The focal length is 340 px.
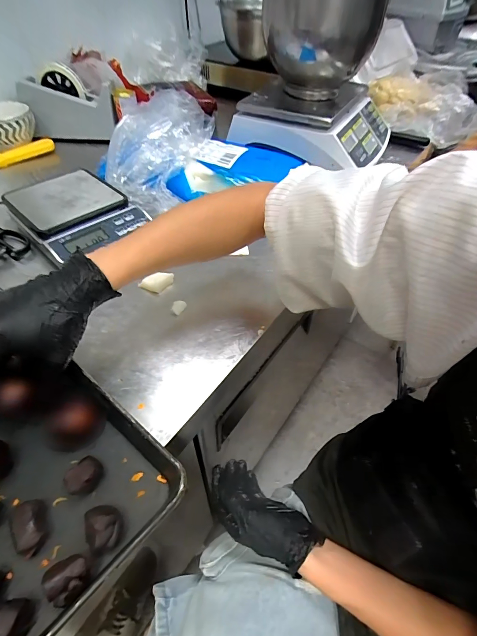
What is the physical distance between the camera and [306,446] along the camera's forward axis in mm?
1062

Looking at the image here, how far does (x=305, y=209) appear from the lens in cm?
34.3

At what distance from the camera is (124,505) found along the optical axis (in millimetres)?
290

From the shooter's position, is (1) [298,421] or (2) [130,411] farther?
(1) [298,421]

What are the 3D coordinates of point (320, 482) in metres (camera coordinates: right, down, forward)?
(0.122, 0.246, 0.470)

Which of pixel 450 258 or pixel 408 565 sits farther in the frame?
pixel 408 565

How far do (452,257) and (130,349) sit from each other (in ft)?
1.133

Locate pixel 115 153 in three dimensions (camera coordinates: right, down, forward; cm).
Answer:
(-19.9, -26.3, 58.7)

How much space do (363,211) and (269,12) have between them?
49.6 centimetres

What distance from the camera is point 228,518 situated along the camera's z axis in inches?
16.09

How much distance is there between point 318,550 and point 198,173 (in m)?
0.599

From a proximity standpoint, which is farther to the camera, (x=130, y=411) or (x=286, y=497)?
(x=286, y=497)

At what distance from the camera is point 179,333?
1.424ft

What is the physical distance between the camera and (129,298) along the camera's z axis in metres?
0.474

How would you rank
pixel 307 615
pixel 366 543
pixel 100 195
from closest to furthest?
pixel 307 615 → pixel 366 543 → pixel 100 195

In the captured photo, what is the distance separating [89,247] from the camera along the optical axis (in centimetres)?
51.2

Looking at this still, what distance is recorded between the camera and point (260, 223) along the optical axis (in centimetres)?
38.9

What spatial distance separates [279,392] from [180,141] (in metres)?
0.844

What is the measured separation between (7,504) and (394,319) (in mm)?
401

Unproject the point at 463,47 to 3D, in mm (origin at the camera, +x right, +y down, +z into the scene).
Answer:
(906, -1068, 1420)

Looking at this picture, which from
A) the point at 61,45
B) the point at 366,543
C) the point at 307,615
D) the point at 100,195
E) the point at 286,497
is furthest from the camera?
the point at 61,45

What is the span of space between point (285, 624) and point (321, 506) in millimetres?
140

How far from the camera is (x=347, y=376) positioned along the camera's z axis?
1.283 metres
